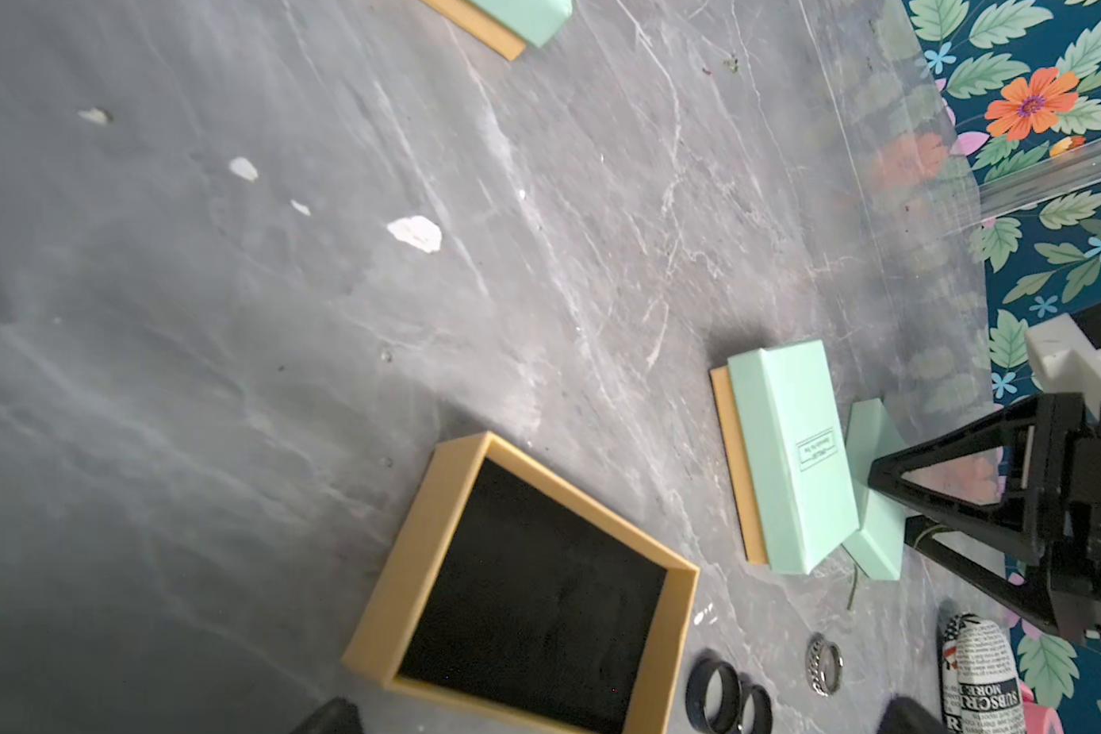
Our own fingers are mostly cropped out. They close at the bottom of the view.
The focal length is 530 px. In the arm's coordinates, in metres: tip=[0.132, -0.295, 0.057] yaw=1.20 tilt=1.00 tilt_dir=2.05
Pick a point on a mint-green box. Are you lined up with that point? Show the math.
Mint-green box: pixel (780, 378)
Spot straight below the gripper: (506, 686)
Offset right in the image ≈ 0.099 m
Offset up in the image ≈ 0.086 m
Image right, in the arm's axes = (cos(yaw), sin(yaw)) = (cos(1.20), sin(1.20)) = (0.362, 0.932)
Image up, in the arm's axes = (-sin(yaw), cos(yaw)) = (-0.932, 0.362)
Move = offset right × image right + offset up × image up = 0.099 × (0.362, 0.932) + 0.086 × (-0.932, 0.362) = (-0.044, 0.123) m
New position = tip + move = (0.132, -0.295) + (-0.044, 0.123) = (0.088, -0.172) m
Distance to move = √((-0.044)² + 0.123²) = 0.131 m
Lined up (within 0.02 m)? 0.131 ≥ 0.02, so no
